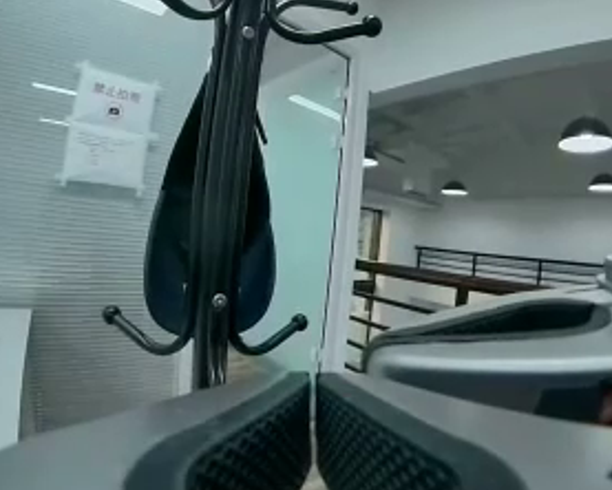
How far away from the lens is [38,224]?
3.496ft

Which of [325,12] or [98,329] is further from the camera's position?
[325,12]

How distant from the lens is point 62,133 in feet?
3.52

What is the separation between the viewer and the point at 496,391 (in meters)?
0.08

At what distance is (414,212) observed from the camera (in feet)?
17.92

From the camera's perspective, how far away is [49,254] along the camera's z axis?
43.52 inches

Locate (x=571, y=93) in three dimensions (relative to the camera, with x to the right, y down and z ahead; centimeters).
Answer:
(233.1, -126.3, 225.6)

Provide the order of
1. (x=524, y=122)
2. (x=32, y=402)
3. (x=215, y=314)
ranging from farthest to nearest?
(x=524, y=122), (x=32, y=402), (x=215, y=314)

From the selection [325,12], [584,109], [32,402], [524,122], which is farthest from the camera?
[524,122]

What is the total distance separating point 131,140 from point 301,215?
1.15m

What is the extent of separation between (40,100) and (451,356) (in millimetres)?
1500

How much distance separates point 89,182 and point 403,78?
1.93 meters

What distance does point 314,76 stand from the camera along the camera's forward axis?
200.8cm

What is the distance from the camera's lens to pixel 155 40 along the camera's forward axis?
1.24 metres

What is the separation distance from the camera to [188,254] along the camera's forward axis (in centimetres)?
33.1

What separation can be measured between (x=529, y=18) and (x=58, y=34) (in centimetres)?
232.1

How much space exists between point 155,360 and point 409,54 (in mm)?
2348

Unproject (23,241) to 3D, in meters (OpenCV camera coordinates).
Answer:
(-1.062, 0.014, 1.035)

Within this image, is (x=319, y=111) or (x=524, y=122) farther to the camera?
(x=524, y=122)

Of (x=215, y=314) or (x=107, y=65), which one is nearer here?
(x=215, y=314)

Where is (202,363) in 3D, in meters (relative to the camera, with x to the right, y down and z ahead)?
(-0.094, 0.110, 0.294)

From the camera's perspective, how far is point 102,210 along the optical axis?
1221mm

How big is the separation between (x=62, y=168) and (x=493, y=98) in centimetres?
336.8
